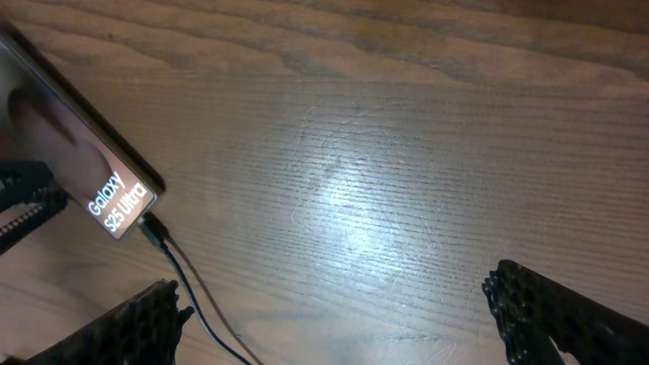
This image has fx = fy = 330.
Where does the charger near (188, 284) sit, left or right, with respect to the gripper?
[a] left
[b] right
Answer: a
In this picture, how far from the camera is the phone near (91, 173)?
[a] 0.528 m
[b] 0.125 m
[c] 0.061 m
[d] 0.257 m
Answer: d
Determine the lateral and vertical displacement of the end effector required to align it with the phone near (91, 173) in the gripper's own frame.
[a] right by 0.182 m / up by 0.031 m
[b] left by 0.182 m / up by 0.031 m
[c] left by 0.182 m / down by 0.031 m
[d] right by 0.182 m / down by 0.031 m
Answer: c
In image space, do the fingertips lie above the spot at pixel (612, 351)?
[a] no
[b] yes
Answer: b
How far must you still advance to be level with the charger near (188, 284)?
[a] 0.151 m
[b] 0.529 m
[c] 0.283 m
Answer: a
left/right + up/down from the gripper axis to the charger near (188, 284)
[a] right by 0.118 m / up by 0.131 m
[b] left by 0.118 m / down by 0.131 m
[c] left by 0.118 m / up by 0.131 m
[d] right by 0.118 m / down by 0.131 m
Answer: b
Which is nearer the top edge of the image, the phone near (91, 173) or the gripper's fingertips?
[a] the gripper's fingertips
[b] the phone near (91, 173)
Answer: b
